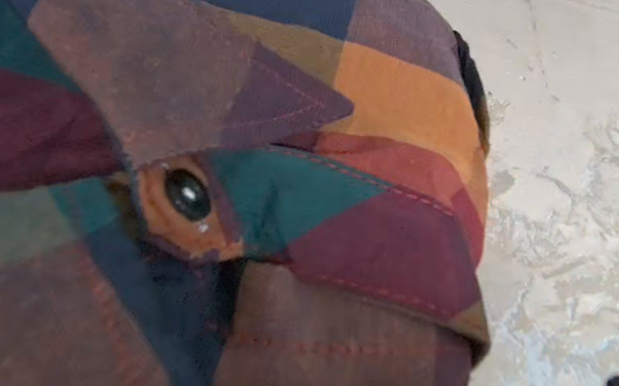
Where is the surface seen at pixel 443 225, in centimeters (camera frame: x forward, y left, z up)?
(12.8, -3.6, -0.8)

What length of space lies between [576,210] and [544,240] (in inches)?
0.98

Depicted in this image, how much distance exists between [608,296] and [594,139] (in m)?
0.082

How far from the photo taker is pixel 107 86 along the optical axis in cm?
11.5

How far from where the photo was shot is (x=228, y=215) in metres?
0.121

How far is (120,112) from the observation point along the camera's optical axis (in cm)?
11.4

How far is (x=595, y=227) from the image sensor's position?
21.7 cm

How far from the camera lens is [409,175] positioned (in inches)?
5.22

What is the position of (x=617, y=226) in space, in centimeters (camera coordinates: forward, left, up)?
(21.7, -14.6, -1.5)

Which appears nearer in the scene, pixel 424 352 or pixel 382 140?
pixel 424 352

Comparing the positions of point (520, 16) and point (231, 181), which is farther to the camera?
point (520, 16)

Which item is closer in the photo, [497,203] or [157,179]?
[157,179]

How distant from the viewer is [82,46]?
0.385ft

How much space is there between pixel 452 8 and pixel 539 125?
94 millimetres

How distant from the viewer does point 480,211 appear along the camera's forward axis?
0.142m

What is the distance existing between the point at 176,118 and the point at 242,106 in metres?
0.018

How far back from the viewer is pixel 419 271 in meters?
0.122

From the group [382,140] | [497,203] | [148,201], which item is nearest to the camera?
[148,201]

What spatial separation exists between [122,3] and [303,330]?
0.298ft

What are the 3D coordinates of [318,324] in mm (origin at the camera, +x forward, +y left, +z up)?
(117, -3, -28)

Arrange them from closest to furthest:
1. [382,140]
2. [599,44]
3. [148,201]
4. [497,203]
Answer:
[148,201]
[382,140]
[497,203]
[599,44]

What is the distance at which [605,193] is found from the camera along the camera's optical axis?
0.737 feet

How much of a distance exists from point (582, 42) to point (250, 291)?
26.5cm
